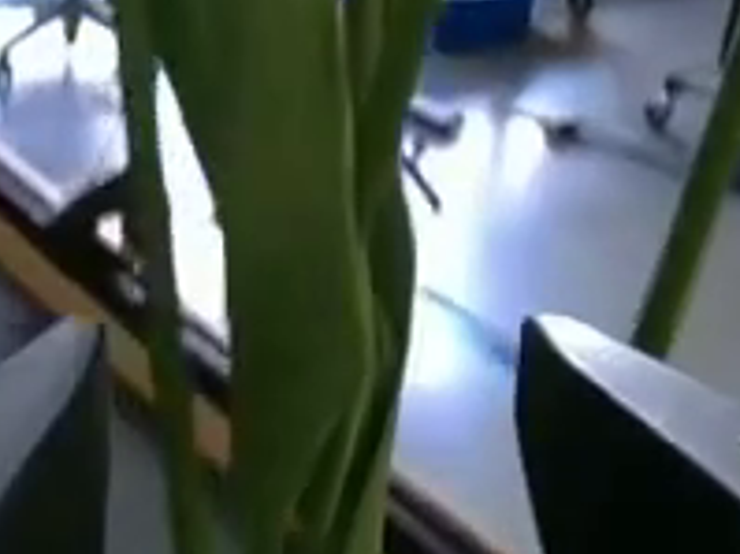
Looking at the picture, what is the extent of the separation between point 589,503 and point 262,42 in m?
0.059

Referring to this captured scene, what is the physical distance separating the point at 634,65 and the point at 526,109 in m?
0.704

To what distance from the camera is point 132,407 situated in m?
0.517

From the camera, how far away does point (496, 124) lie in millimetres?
3505

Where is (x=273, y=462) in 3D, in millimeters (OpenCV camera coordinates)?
(-12, 21, 142)

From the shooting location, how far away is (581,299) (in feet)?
8.454

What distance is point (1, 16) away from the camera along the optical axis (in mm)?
3379

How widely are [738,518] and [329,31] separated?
7.1 cm

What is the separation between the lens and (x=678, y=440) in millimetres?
82

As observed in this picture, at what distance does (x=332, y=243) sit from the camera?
13.2 cm

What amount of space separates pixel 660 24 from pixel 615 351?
4833 millimetres

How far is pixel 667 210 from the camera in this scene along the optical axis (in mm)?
3073

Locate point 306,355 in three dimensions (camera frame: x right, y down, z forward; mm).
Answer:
(-7, 8, 136)

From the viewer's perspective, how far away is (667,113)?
3.639 meters

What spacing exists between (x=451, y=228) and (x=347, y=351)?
8.795ft

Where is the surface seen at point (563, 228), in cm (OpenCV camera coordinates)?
(43.6, -11.8, 287.8)

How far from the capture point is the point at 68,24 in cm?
339.7
